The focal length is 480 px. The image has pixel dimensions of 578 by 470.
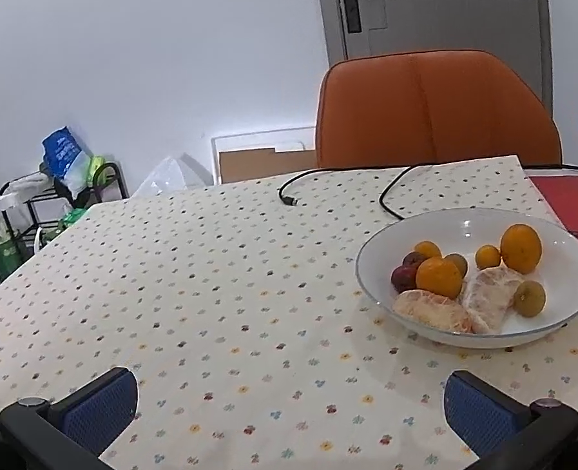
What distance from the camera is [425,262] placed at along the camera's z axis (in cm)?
39.3

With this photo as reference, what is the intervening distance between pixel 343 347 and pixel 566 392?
0.175 meters

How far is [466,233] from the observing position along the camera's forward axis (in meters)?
0.456

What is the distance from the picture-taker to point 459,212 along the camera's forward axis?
1.532ft

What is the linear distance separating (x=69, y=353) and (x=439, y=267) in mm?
341

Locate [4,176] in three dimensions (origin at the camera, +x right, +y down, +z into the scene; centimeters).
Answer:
(-152.2, -33.0, 224.7)

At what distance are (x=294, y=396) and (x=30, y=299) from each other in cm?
37.2

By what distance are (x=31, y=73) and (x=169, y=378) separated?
2164mm

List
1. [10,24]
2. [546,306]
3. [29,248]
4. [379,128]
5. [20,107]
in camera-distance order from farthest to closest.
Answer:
[29,248] → [20,107] → [10,24] → [379,128] → [546,306]

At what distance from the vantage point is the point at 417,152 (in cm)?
84.8

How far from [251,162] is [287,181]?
1.251 m

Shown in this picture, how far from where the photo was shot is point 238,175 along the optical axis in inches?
78.16

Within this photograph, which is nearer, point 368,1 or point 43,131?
point 368,1

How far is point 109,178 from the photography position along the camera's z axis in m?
2.064

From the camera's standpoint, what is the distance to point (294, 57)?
1821mm

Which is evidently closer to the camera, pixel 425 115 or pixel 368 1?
pixel 425 115

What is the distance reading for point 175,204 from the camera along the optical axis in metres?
0.725

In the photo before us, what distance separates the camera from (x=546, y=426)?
0.075 meters

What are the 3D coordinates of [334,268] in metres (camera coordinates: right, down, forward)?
(0.045, 0.033, 0.476)

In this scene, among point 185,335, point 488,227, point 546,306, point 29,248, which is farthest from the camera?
point 29,248

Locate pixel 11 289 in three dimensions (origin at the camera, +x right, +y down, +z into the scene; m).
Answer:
(-0.360, 0.067, 0.550)

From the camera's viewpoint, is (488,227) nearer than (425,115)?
Yes

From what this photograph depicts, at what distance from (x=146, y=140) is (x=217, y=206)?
59.84 inches
